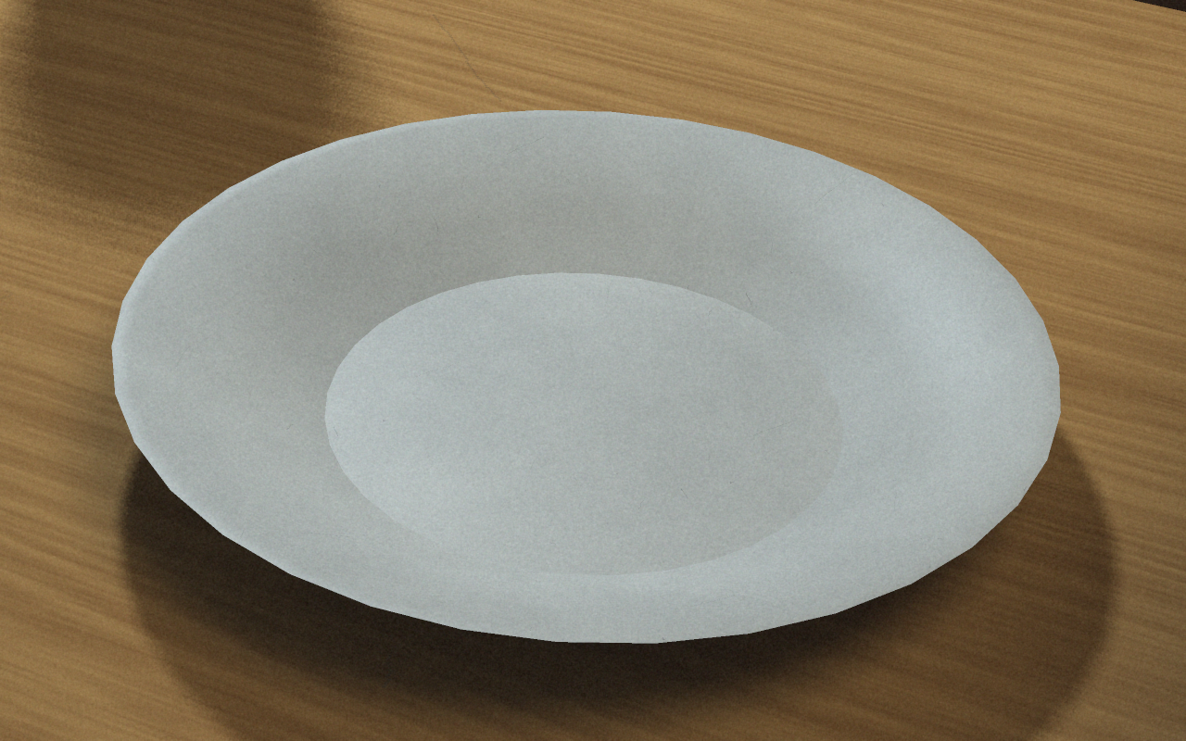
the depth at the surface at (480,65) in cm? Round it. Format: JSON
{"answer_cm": 54}
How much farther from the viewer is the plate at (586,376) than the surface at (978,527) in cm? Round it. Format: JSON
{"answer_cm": 6}
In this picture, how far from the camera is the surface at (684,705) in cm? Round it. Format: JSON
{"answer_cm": 37}
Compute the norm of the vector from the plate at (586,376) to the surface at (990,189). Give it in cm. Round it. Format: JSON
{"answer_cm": 12}
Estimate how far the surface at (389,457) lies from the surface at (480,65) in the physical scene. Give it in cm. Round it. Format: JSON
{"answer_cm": 16}
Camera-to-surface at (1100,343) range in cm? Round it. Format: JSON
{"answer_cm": 46}
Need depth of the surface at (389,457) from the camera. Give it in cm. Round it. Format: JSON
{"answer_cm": 41}
